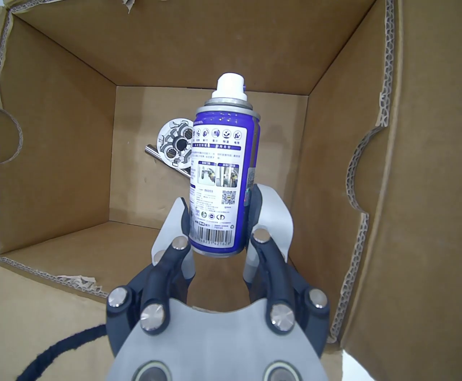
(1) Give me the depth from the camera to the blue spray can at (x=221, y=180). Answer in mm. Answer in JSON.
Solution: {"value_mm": 98}
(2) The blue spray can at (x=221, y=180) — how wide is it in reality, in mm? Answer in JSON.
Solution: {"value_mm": 39}
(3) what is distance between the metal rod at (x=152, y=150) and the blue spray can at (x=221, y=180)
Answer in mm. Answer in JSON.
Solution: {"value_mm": 193}
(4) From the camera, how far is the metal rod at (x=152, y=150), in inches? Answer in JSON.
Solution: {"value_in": 9.9}
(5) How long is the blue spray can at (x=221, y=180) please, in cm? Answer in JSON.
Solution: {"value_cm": 11.1}
